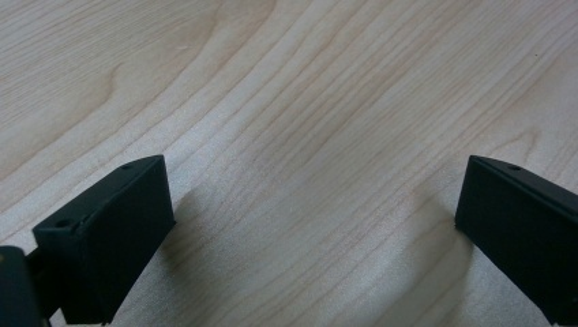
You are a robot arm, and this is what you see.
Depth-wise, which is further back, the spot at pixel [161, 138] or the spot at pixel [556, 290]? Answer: spot at pixel [161, 138]
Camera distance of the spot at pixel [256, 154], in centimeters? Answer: 10.7
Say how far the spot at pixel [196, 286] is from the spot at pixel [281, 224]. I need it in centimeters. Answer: 3.2
